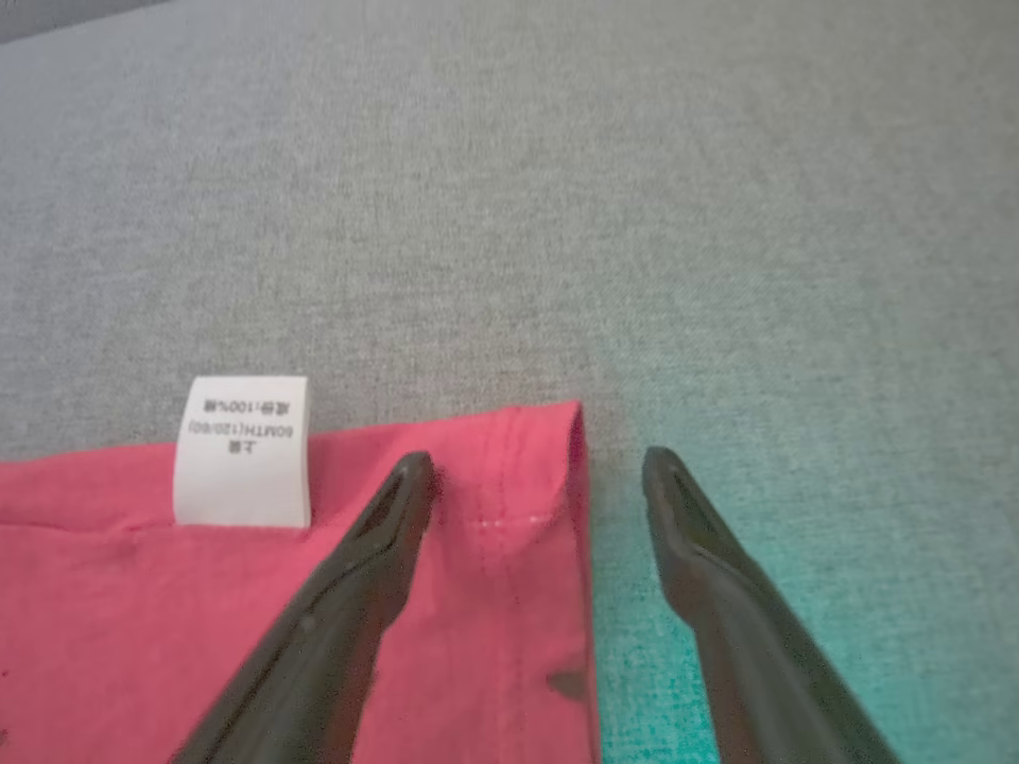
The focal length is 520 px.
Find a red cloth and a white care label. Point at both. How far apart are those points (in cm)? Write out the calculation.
Red cloth: pixel (58, 622), depth: about 10.5 cm
White care label: pixel (243, 428), depth: about 10.5 cm
Gap in the image plane: about 5.7 cm
Depth gap = 10.5 - 10.5 = 0.0 cm
Distance = sqrt(gap in the image plane^2 + depth gap^2) = sqrt(5.7^2 + 0.0^2) = 5.7 cm
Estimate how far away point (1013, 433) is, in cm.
11.3
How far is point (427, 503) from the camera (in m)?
0.10
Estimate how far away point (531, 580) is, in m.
0.10
